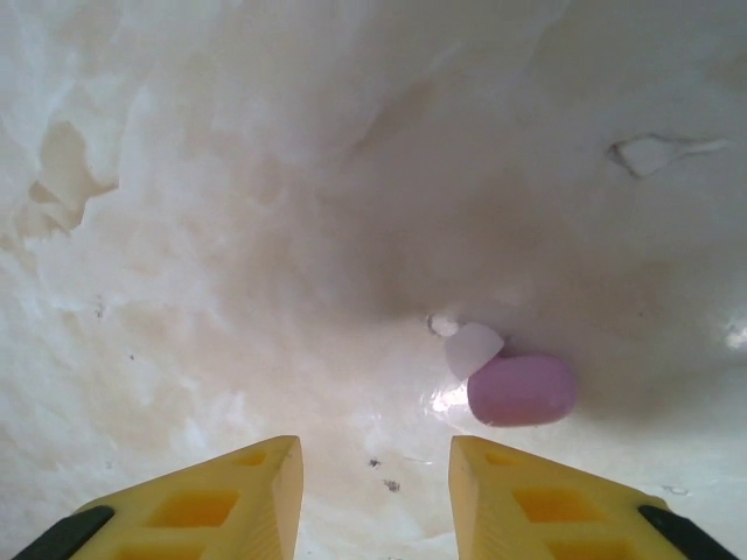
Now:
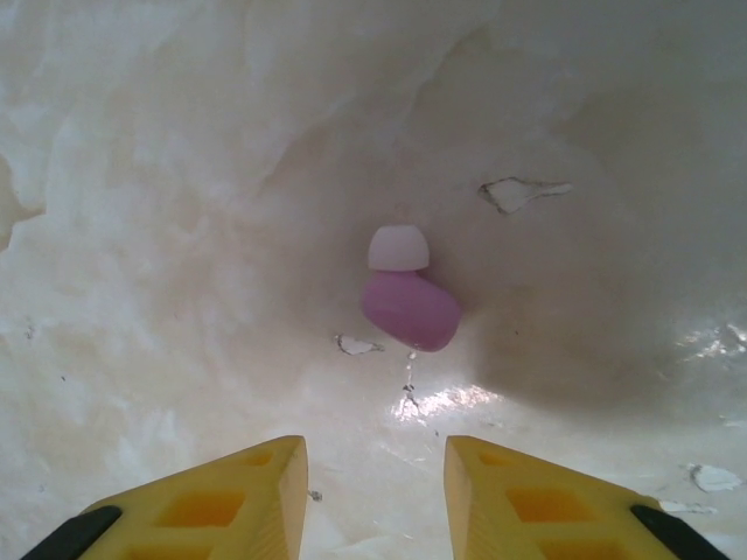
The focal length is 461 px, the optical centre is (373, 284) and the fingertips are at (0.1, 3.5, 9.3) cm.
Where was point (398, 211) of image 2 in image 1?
[507, 177]
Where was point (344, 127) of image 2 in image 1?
[449, 82]
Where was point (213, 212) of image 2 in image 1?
[294, 183]
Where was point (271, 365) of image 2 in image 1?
[351, 347]
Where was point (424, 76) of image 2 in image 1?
[549, 18]
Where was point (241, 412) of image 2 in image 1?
[315, 395]
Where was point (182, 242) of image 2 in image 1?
[259, 215]
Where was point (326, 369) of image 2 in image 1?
[412, 352]
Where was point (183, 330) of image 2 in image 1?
[257, 309]
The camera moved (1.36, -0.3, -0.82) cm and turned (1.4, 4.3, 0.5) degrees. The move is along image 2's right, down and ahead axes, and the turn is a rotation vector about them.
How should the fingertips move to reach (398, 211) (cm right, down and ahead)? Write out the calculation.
Match in image 1: (507, 177)
Lens distortion: small
Corrected for the turn = (507, 177) rotated by (-1.4, -4.3, -0.5) degrees = (469, 190)
Parallax in x = 469 - 398 = 71 px
Pixels from centre = 469 - 373 = 96 px
Depth = (focal length · move right - pixels from centre · move ahead) / parallax = (461 · 1.36 - 96 · (-0.82)) / 71 = (626.96 - (-78.72)) / 71 = 705.68 / 71 = 9.9 cm
Right of the camera = (x - centre x) · depth / focal length = (398 - 373) · 9.9 / 461 = 0.5 cm
Down from the camera = (y - centre y) · depth / focal length = (211 - 284) · 9.9 / 461 = -1.6 cm
From the fingertips = (right, down, depth) - fingertips = (0.5, -1.6, 9.9) - (0.1, 3.5, 9.3) = (0.4, -5.1, 0.6) cm
Between the fingers? no
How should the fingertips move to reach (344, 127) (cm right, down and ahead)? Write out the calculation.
Match in image 1: (449, 82)
Lens distortion: small
Corrected for the turn = (449, 82) rotated by (-1.4, -4.3, -0.5) degrees = (412, 97)
Parallax in x = 412 - 344 = 68 px
Pixels from centre = 412 - 373 = 39 px
Depth = (focal length · move right - pixels from centre · move ahead) / parallax = (461 · 1.36 - 39 · (-0.82)) / 68 = (626.96 - (-31.98)) / 68 = 658.94 / 68 = 9.7 cm
Right of the camera = (x - centre x) · depth / focal length = (344 - 373) · 9.7 / 461 = -0.6 cm
Down from the camera = (y - centre y) · depth / focal length = (127 - 284) · 9.7 / 461 = -3.3 cm
From the fingertips = (right, down, depth) - fingertips = (-0.6, -3.3, 9.7) - (0.1, 3.5, 9.3) = (-0.7, -6.8, 0.4) cm
Between the fingers? no
